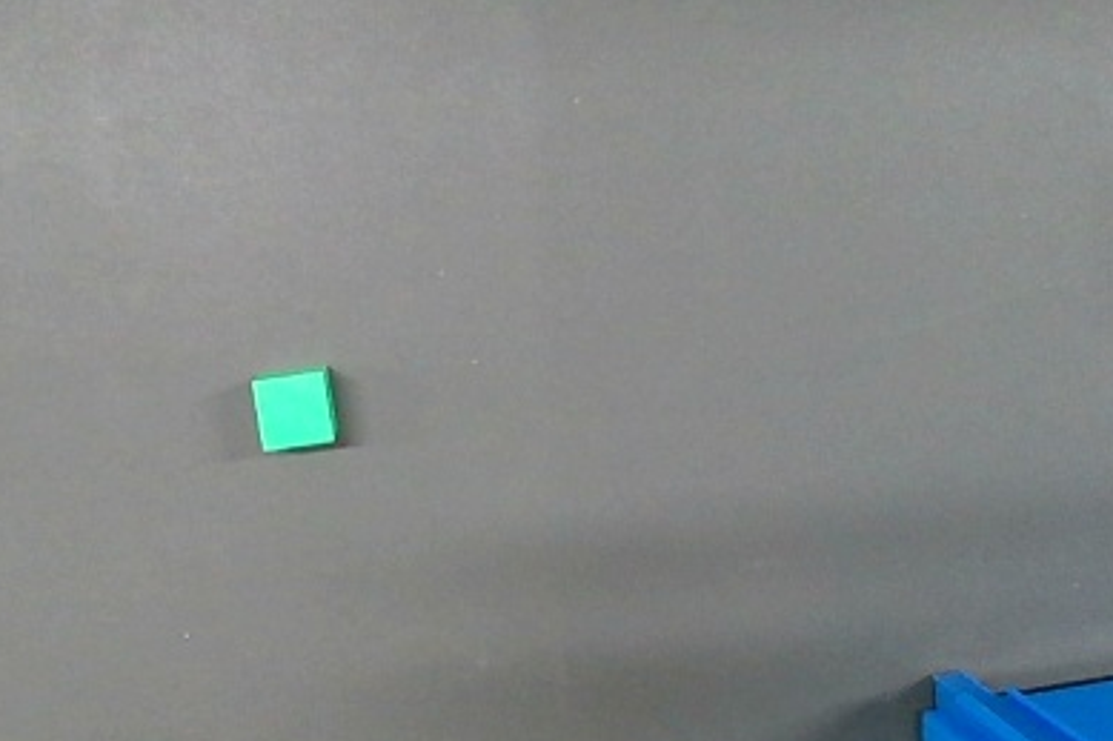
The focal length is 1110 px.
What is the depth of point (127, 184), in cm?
54.3
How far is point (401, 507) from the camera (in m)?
0.580
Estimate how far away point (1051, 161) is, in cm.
54.1
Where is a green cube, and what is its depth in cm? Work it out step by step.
Position in the image: (296, 413)
Edges: (290, 372), (301, 448)
Size in pixels = √((301 - 290)² + (448 - 372)²) = 77 px
Real size ≈ 3.7 cm
Depth = focal length × real size / size in pixels = 1110 × 3.7 / 77 = 53.3 cm
